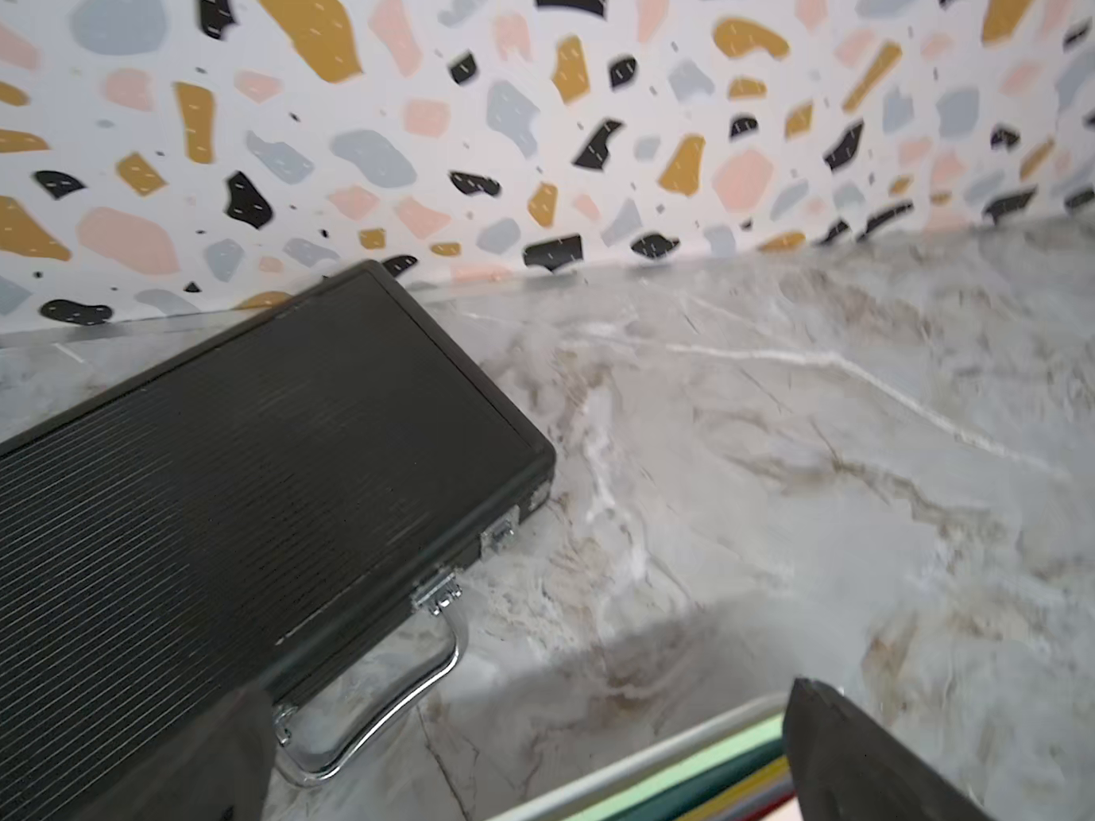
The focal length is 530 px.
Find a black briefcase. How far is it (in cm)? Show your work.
Pixel: (191, 544)
Edges: (127, 381), (326, 777)
Size in pixels = sqrt((326 - 127)^2 + (777 - 381)^2) = 443 px
Physical size: about 23.9 cm
Distance from the camera = focal length * physical size / size in pixels = 530 * 23.9 / 443 = 28.6 cm
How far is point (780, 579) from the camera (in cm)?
33.8
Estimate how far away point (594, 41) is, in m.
0.36
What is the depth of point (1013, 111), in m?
0.48
